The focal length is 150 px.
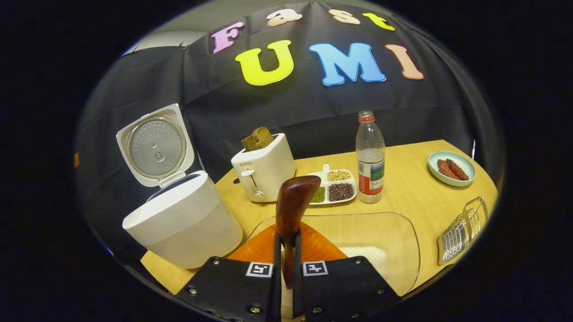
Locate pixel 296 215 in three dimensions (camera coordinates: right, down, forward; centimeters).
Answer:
(0.7, 4.3, 9.8)

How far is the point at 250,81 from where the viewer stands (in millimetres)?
673

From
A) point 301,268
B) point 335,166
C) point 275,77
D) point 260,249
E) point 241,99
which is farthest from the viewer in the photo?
point 241,99

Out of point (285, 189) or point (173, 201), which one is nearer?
point (285, 189)

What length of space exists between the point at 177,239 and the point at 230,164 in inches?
32.49

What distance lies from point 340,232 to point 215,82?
104.8 cm

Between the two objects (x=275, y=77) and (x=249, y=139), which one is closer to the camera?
(x=249, y=139)

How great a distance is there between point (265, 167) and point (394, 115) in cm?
73.0

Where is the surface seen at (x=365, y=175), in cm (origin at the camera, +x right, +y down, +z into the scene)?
(16.8, 2.9, 27.8)

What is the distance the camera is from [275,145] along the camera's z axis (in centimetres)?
41.8

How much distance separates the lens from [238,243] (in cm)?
25.9

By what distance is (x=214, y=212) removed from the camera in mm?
218

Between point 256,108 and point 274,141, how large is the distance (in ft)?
1.42

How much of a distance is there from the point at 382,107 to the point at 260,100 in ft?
2.17

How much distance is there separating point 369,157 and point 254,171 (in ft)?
0.91

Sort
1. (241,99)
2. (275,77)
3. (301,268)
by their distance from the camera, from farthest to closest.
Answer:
(241,99), (275,77), (301,268)

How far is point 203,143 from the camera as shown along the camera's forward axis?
3.064 feet

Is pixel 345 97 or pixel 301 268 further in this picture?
pixel 345 97

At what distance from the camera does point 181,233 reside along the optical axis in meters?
0.17

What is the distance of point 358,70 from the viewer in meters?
0.54

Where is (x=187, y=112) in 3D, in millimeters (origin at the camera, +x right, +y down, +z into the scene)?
(-745, -431, 835)

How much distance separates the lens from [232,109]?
77.6 centimetres

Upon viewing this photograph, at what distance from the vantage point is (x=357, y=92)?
0.59 m
